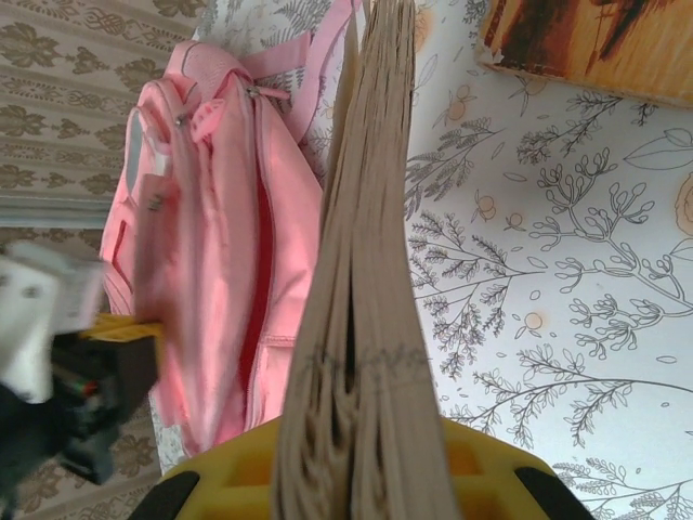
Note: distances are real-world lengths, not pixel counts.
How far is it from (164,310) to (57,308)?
10.9 cm

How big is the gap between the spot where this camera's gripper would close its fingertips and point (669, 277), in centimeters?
16.3

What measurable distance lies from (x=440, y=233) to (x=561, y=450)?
13.5cm

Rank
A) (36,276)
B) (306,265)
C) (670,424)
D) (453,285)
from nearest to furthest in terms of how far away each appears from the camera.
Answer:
(670,424) → (36,276) → (453,285) → (306,265)

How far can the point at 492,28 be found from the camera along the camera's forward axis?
0.697 ft

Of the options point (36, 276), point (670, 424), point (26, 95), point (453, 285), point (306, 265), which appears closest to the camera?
point (670, 424)

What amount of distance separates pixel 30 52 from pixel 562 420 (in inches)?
26.78

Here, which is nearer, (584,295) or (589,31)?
(589,31)

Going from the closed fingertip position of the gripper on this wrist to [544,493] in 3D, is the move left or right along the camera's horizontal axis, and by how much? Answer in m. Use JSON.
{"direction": "right", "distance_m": 0.025}

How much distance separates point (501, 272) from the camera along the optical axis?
23.5 cm

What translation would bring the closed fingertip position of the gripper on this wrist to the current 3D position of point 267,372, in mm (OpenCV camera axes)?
(-58, 42, 200)

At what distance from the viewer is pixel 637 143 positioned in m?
0.186

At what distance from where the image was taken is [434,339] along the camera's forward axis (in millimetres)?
270

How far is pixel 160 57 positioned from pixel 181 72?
0.790 ft

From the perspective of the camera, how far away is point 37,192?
75.4cm

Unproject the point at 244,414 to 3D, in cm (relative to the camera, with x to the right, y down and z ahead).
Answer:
(-7.9, 11.6, 31.7)

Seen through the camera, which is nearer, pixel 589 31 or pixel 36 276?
pixel 589 31

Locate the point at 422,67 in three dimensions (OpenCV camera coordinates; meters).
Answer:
(0.047, -0.123, 0.270)

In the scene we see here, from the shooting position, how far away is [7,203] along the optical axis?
0.734 m

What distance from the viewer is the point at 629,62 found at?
6.72 inches

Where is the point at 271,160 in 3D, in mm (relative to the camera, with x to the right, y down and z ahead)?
(-59, -74, 317)

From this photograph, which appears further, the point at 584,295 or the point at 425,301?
the point at 425,301

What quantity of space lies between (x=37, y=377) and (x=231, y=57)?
0.294 metres

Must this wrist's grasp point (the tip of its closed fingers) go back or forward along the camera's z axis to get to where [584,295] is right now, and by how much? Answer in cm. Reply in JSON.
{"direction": "forward", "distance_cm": 11.1}

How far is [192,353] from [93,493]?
54.4 centimetres

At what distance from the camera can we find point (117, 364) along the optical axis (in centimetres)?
24.3

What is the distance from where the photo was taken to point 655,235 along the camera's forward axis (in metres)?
0.182
